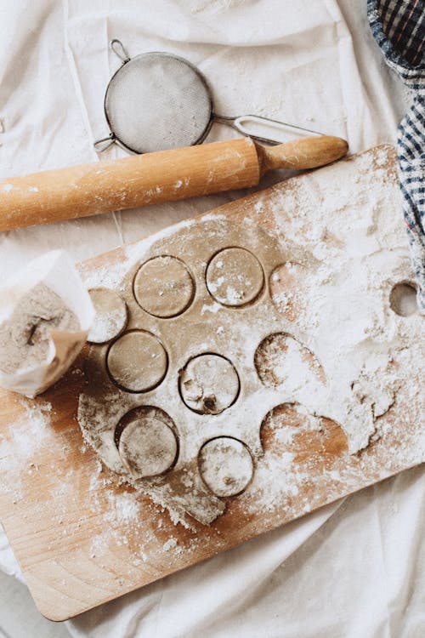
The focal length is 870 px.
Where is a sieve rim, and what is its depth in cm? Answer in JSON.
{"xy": [172, 57], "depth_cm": 97.7}
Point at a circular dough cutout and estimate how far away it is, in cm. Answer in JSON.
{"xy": [148, 445], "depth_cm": 89.2}
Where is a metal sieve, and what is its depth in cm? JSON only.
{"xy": [166, 105], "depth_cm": 97.2}
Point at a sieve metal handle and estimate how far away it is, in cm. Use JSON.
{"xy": [260, 121], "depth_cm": 97.6}
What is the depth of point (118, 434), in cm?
89.7
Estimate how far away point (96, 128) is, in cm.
98.1
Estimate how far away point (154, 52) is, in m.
0.978
